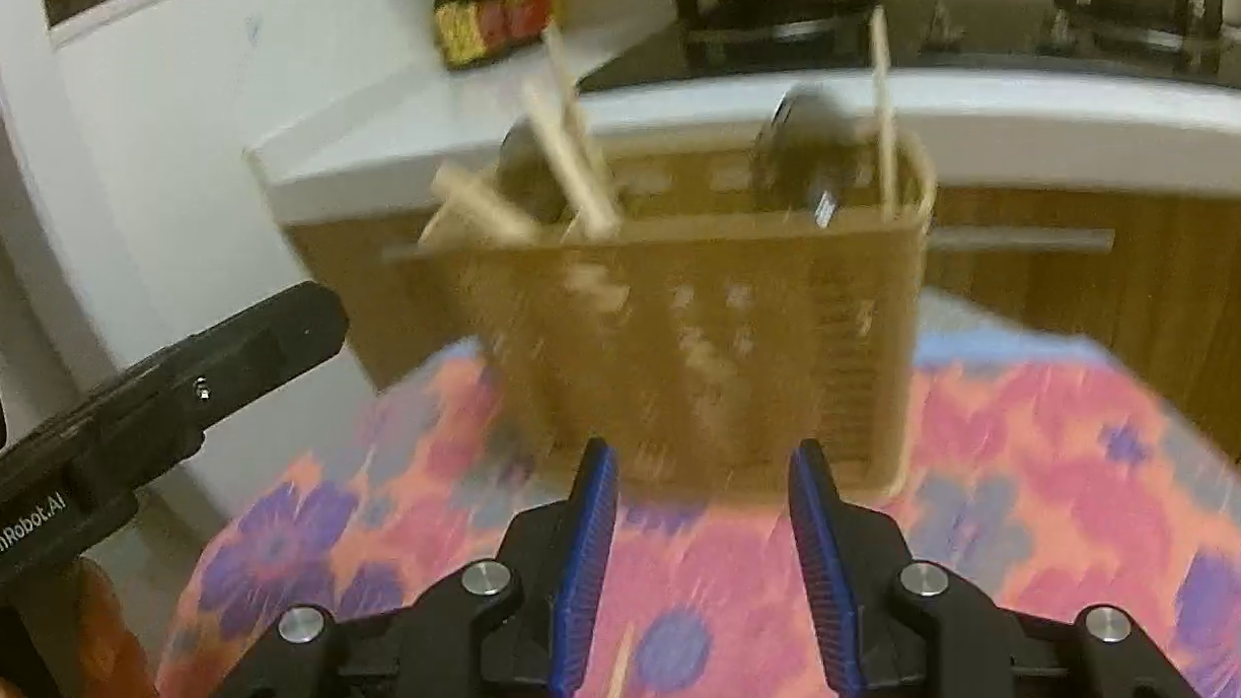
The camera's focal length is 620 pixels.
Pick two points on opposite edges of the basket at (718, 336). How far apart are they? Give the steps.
Actual size ≈ 16.2 cm
Edge pixels: (674, 496), (684, 132)
Size in pixels = √((684 - 674)² + (496 - 132)²) = 364 px
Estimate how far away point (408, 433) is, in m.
0.346
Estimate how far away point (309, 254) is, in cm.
58.1
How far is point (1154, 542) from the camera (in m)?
0.209
